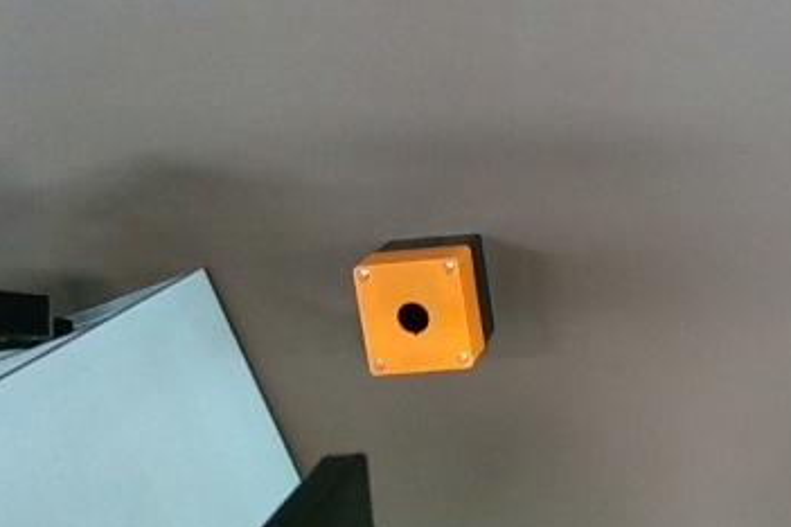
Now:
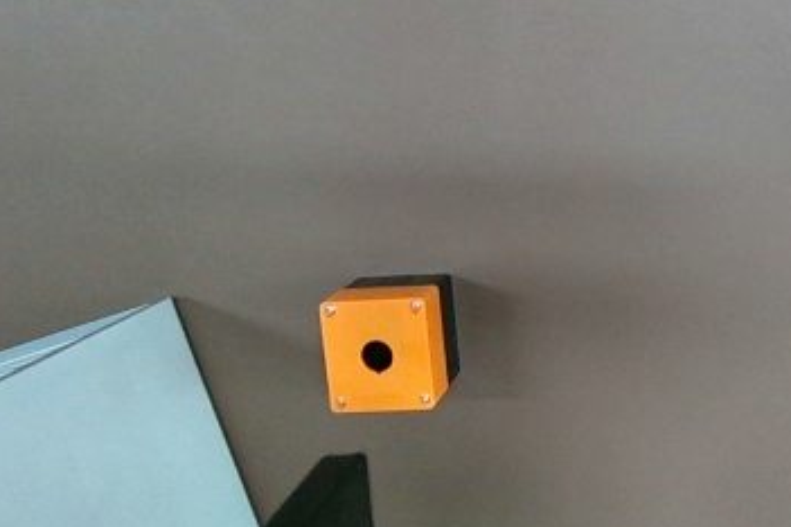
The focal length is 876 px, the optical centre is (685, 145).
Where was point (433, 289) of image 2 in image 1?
[465, 249]
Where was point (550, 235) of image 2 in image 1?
[580, 190]
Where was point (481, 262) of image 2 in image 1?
[510, 221]
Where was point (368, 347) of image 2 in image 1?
[404, 310]
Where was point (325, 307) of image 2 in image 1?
[359, 271]
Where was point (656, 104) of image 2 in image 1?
[682, 53]
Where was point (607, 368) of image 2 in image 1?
[642, 321]
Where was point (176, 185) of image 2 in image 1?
[202, 155]
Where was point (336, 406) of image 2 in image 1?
[375, 369]
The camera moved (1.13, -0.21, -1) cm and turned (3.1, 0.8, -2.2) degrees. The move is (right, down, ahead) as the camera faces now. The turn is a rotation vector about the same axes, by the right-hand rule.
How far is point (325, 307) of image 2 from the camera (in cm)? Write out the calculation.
Match in image 1: (359, 271)
Lens distortion: small
Without the rotation = (359, 271) rotated by (-3.1, -0.8, 2.2) degrees = (336, 308)
Shift in x = 336 - 325 = 11 px
Pixels from centre = 336 - 685 = -349 px
Depth = (focal length * move right - pixels from centre * move ahead) / shift = (876 * 1.13 - (-349) * (-1)) / 11 = (989.88 - 349) / 11 = 640.88 / 11 = 58.3 cm
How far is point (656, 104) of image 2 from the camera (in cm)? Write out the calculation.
Match in image 1: (682, 53)
Lens distortion: small
Without the rotation = (682, 53) rotated by (-3.1, -0.8, 2.2) degrees = (672, 100)
Shift in x = 672 - 656 = 16 px
Pixels from centre = 672 - 685 = -13 px
Depth = (focal length * move right - pixels from centre * move ahead) / shift = (876 * 1.13 - (-13) * (-1)) / 16 = (989.88 - 13) / 16 = 976.88 / 16 = 61.1 cm
